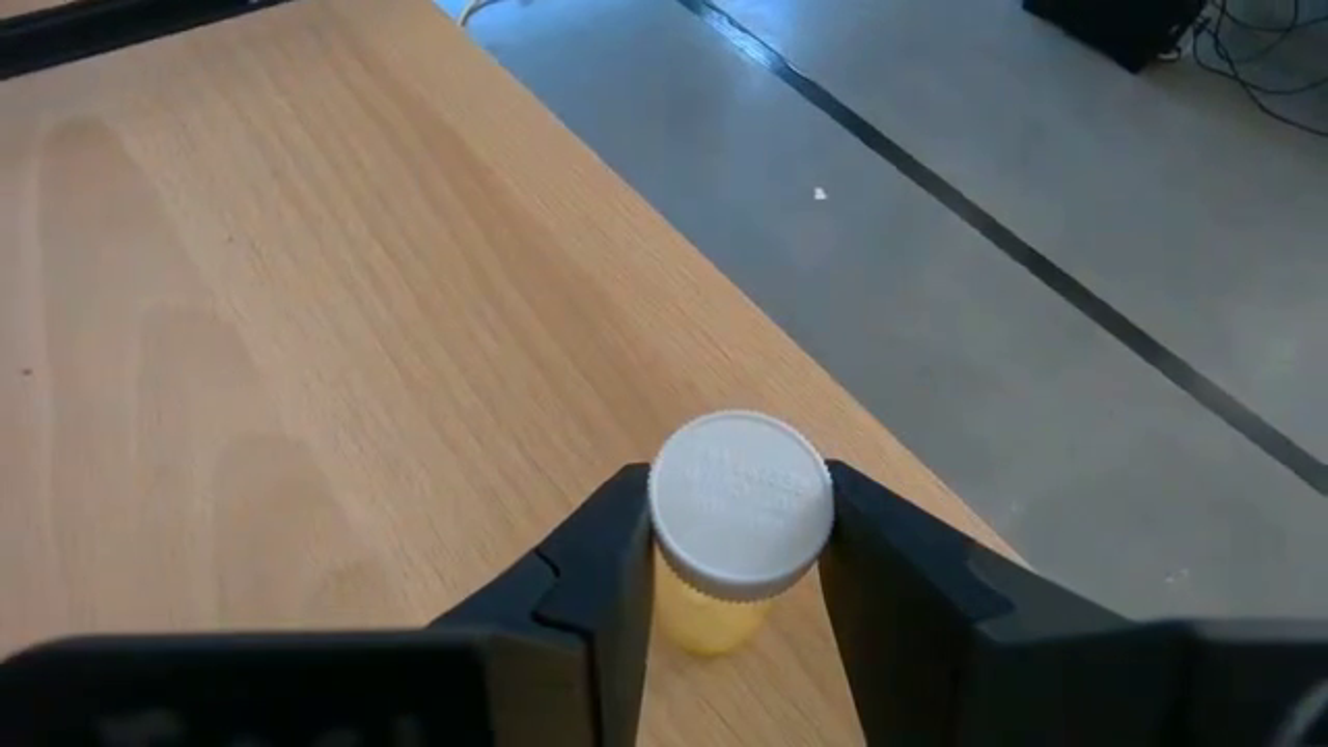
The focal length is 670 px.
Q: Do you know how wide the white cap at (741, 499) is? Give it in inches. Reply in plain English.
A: A gripper closing on the white cap at (741, 499) needs an opening of about 1.0 inches.
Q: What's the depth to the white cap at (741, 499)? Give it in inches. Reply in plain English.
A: In camera coordinates, the white cap at (741, 499) has a depth of 3.7 inches.
